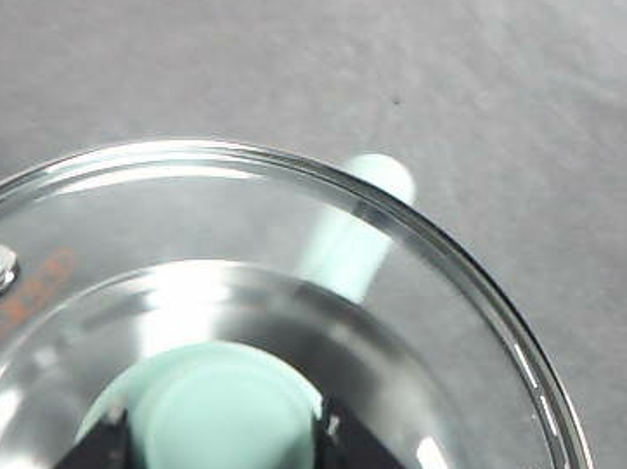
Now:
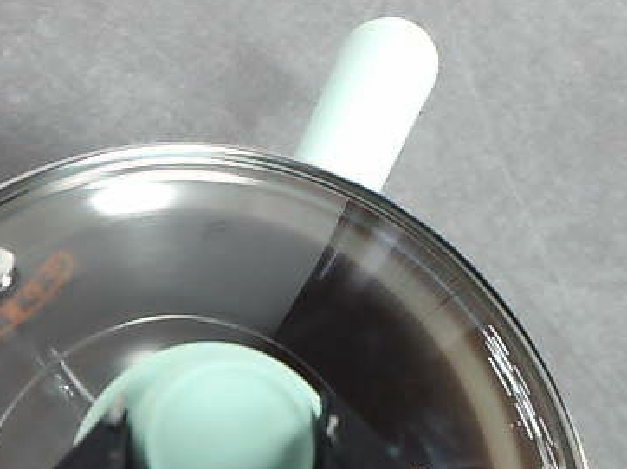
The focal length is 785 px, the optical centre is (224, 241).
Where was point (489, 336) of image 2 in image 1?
moved
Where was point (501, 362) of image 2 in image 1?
moved
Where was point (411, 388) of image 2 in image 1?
moved
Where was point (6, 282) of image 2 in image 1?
moved
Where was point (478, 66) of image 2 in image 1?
[458, 181]
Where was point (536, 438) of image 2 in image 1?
moved
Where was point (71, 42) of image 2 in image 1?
hidden
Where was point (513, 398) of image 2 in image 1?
moved
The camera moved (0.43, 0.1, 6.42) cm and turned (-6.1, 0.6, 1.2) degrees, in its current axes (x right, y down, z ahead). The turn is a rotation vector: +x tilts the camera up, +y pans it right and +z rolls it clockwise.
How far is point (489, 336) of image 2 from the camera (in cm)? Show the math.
Same point in image 1: it moved, so can't triangulate
Estimated depth ≈ 17.0 cm
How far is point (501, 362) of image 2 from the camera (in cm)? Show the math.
Same point in image 1: it moved, so can't triangulate
Estimated depth ≈ 16.7 cm
